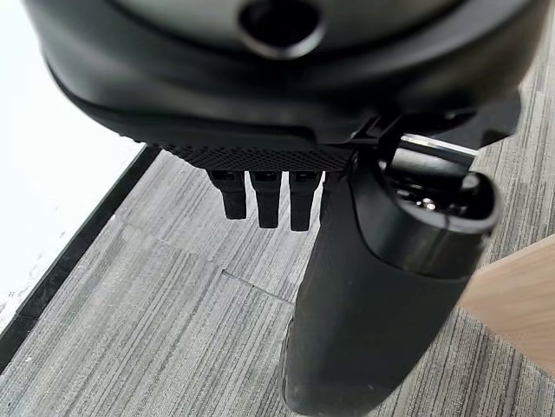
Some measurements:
**Nearer to camera: the spot at (65, 327), or the spot at (296, 190)?**
Going with the spot at (296, 190).

**Nearer to camera: the spot at (114, 330), or the spot at (442, 301)?**
Going with the spot at (442, 301).

**How far does the spot at (220, 303) lie from the point of view of this shot? No need to be exact.**
55 cm.

